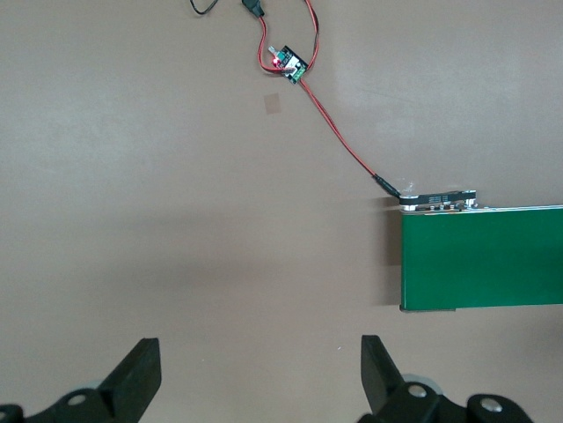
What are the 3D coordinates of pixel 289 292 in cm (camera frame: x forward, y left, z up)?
(59.7, -1.0, -13.4)

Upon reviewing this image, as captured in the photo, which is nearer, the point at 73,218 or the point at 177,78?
the point at 177,78

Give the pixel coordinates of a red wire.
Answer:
[342, 141]

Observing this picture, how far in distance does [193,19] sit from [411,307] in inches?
21.83

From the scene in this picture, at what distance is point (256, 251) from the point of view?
587 millimetres

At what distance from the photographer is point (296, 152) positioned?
555mm

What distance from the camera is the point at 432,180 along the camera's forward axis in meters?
0.55

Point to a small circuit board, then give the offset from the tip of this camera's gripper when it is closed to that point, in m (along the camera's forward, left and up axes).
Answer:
[290, 64], offset (0.358, -0.020, 0.293)

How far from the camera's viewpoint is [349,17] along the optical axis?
515mm

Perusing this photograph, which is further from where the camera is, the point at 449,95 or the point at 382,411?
the point at 449,95

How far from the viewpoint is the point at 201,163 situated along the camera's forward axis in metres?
0.56

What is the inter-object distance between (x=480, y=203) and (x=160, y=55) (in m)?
0.57

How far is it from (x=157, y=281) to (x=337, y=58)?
480 millimetres

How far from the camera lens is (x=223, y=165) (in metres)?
0.56

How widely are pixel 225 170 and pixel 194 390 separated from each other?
1.371ft

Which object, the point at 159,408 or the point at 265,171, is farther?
the point at 159,408

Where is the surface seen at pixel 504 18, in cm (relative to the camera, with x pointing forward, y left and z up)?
(50.6, -33.0, 29.3)

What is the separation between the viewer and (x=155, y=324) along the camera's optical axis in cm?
61.9

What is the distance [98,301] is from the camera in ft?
2.02
